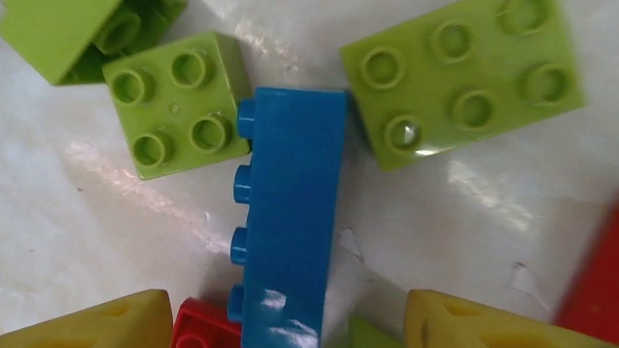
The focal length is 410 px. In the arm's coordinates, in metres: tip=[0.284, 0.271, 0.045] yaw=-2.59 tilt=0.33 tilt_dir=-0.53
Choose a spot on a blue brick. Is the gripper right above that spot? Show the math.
Blue brick: pixel (292, 203)
Where the gripper would land: (290, 304)
Gap right in the picture ≈ 0.001 m
Gap up in the picture ≈ 0.025 m
Picture right, in the arm's axes = (cos(yaw), sin(yaw)) = (cos(-2.59), sin(-2.59)) = (-0.852, -0.524)
Picture up, in the arm's axes = (-sin(yaw), cos(yaw)) = (0.524, -0.852)
Move = gap right * picture right + gap up * picture up = 0.001 * (-0.852, -0.524) + 0.025 * (0.524, -0.852) = (0.012, -0.022) m
Goal = tip + move = (0.284, 0.271) + (0.012, -0.022) = (0.296, 0.249) m
Length of the move = sqrt(0.012^2 + (-0.022)^2) = 0.025 m
Lined up (within 0.02 m)? 0.025 >= 0.02, so no
